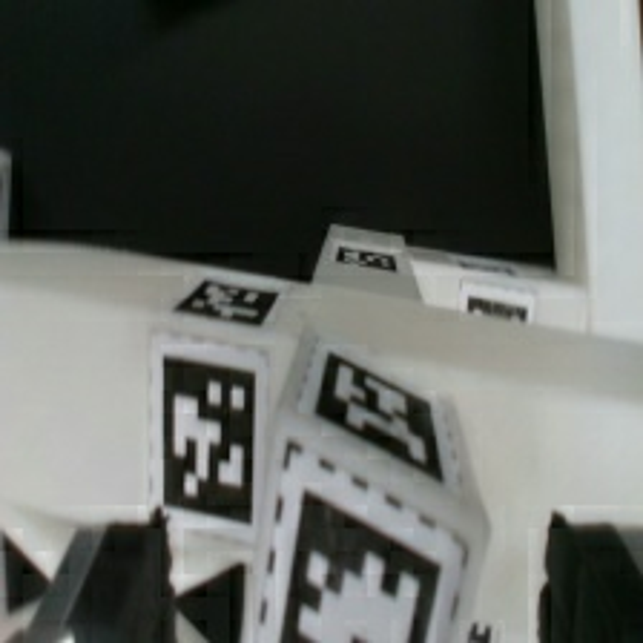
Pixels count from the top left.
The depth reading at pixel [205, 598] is 4.3 inches.
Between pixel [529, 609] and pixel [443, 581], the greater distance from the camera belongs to pixel [529, 609].
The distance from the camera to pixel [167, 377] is 3.9 inches.
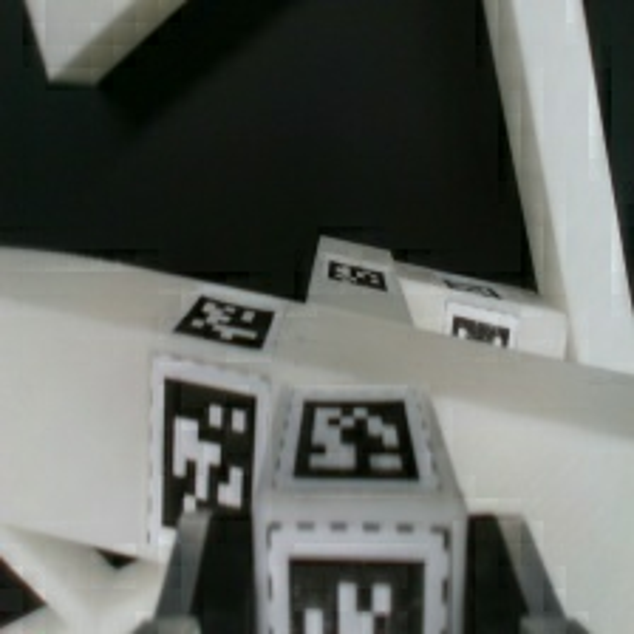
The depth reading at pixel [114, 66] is 7.1 inches.
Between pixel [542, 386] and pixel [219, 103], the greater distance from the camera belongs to pixel [219, 103].
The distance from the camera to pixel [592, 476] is 3.9 inches.
